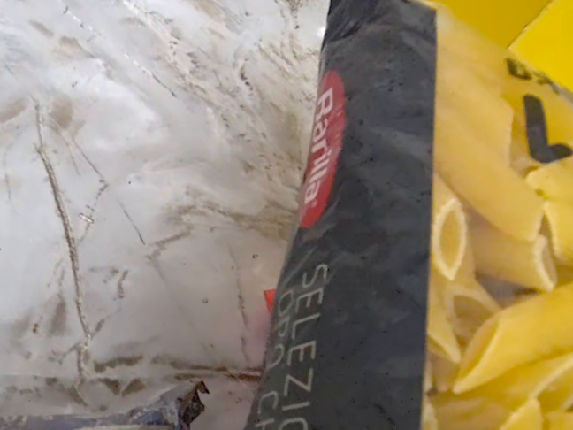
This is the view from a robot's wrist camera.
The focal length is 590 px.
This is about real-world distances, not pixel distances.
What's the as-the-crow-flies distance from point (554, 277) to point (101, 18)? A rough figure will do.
20 centimetres

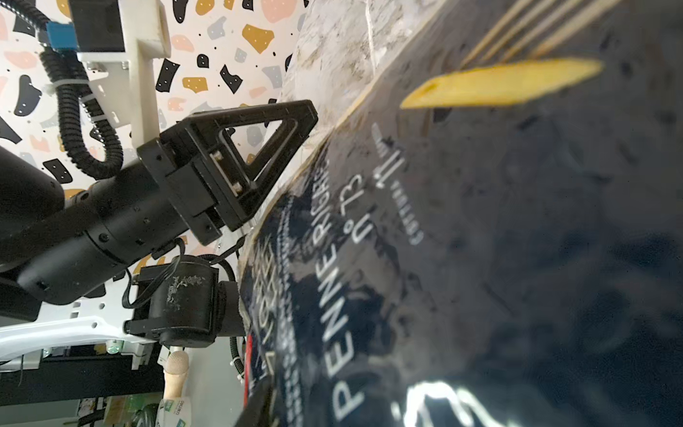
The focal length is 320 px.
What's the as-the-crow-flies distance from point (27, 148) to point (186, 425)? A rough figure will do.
53 centimetres

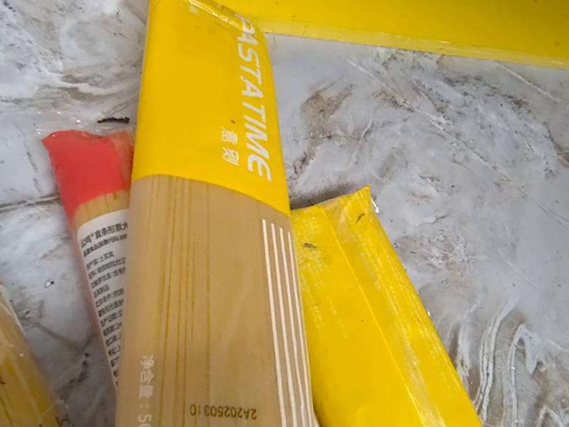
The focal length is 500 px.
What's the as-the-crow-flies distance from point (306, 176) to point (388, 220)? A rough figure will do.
6 centimetres

